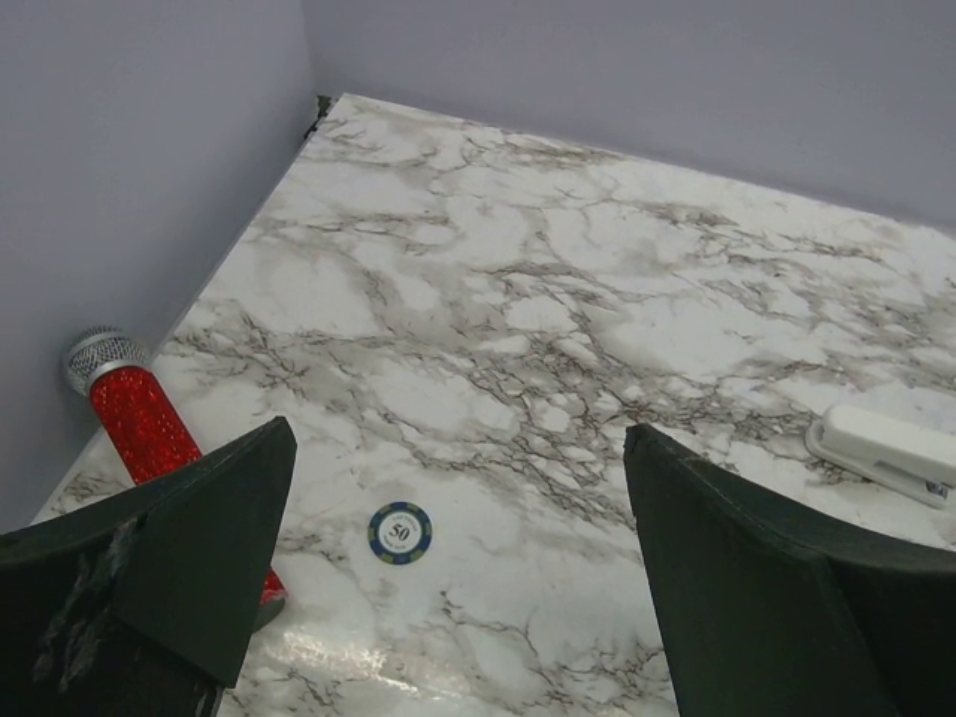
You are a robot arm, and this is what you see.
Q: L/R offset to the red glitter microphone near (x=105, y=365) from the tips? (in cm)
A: 23 centimeters left
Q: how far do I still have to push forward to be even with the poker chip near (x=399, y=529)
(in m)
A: 0.08 meters
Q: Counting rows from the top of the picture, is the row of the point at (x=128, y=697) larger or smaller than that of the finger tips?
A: larger
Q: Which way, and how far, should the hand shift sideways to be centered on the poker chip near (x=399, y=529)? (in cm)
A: 5 centimeters left
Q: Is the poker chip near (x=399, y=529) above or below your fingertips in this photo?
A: below
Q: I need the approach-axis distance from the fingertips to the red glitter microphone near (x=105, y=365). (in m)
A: 0.16 meters
